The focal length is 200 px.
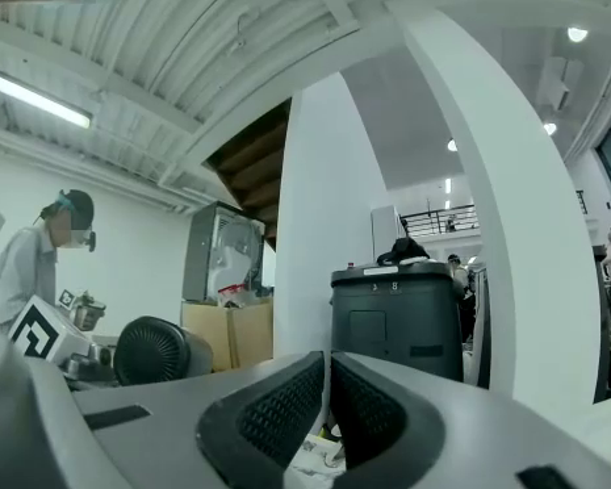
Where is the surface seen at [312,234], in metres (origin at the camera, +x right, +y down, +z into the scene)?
(0.035, -0.054, 1.082)

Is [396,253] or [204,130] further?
[204,130]

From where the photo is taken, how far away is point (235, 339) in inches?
28.83

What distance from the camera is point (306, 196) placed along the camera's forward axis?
3.580 feet

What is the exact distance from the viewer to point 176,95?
1427mm

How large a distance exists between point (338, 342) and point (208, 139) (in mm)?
2003

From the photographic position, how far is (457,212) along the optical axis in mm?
4900

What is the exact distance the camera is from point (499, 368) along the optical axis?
0.290 metres

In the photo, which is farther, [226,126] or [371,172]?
[371,172]

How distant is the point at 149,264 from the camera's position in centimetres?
257.1

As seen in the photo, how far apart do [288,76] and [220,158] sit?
133.2cm

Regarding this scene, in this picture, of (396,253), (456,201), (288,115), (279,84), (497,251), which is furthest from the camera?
(456,201)

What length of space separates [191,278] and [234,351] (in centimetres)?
111.2

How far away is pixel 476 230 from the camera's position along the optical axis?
14.069ft

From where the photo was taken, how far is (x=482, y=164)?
1.101 ft

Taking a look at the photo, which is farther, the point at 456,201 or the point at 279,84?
the point at 456,201

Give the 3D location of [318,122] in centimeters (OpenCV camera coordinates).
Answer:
(8.2, -91.7, 136.6)

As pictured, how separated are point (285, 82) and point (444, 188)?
239.73 inches

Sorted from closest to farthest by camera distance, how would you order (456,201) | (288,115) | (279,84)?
(279,84) → (288,115) → (456,201)

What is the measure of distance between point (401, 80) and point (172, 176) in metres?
4.360

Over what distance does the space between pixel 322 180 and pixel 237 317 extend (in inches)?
37.71

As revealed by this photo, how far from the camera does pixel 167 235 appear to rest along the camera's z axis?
2855 millimetres

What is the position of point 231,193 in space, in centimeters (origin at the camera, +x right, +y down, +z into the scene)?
(-89.7, -61.2, 233.8)
